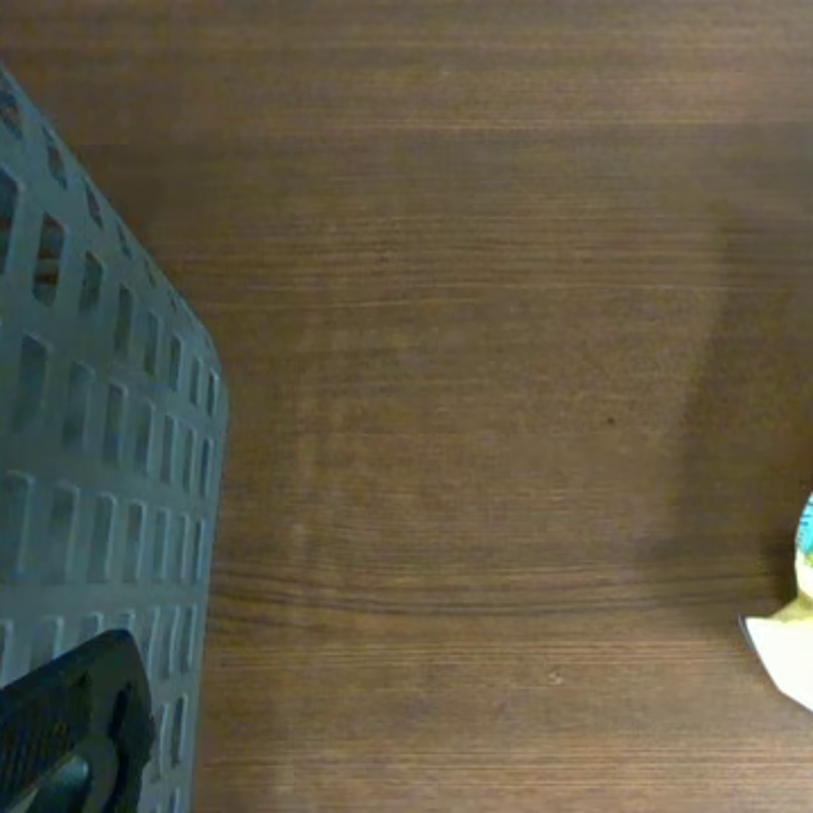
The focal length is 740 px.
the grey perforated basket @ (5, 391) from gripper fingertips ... 15.8 centimeters
